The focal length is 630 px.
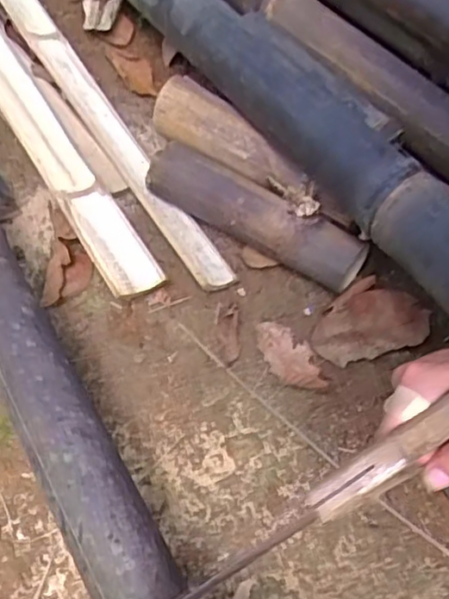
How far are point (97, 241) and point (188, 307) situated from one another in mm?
114

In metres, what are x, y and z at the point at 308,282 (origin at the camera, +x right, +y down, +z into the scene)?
(0.088, -0.017, 0.671)

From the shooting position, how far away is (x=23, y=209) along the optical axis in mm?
710

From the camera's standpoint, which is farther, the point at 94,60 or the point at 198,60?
the point at 94,60

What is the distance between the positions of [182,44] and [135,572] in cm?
55.3

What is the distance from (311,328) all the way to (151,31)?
0.453 metres

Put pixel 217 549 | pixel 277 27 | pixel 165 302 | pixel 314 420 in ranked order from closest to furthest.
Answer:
pixel 217 549 → pixel 314 420 → pixel 165 302 → pixel 277 27

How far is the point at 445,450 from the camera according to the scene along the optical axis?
355 millimetres

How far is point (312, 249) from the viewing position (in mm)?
627

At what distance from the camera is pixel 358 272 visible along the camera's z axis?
66.2 centimetres

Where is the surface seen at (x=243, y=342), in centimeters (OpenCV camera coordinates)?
(1.9, 4.4, 63.5)

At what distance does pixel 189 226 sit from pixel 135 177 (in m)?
0.083

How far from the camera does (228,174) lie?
2.191 feet

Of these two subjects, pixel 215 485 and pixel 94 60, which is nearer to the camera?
pixel 215 485

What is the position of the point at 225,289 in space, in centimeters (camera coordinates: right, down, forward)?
(0.1, -0.9, 67.0)

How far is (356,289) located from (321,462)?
18.2 centimetres

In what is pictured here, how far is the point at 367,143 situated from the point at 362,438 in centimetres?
26.8

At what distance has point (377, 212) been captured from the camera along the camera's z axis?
0.554 meters

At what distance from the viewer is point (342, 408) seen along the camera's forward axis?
0.605 m

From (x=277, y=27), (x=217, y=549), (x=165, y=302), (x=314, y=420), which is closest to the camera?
(x=217, y=549)

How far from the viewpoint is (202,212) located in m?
0.678

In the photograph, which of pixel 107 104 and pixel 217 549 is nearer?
pixel 217 549

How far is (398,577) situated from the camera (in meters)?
0.525
